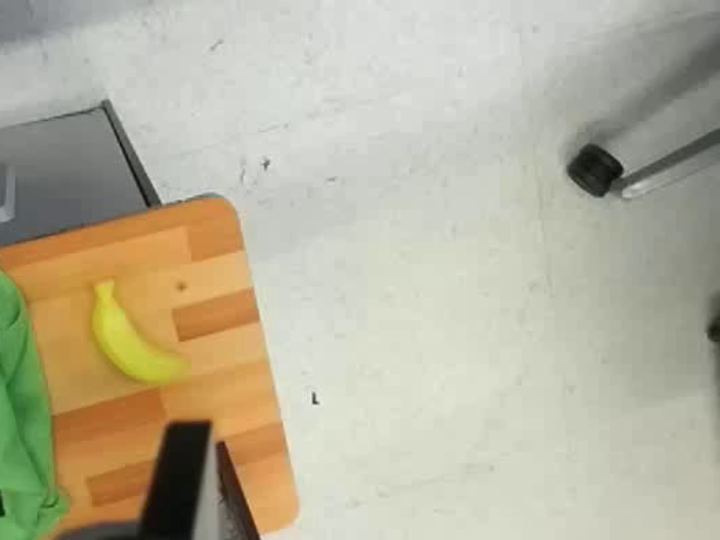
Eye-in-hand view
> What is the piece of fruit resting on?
A wooden board
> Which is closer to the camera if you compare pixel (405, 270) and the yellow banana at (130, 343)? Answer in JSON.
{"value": "yellow banana at (130, 343)"}
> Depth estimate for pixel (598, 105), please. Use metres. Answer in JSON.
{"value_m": 1.40}
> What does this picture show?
A wooden board holding a yellow banana and a green cloth is seen from above, with a pale scuffed floor and a black caster wheel beyond it.
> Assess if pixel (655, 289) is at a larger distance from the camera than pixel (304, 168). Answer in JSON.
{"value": true}
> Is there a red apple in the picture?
No, there is no red apple in view.
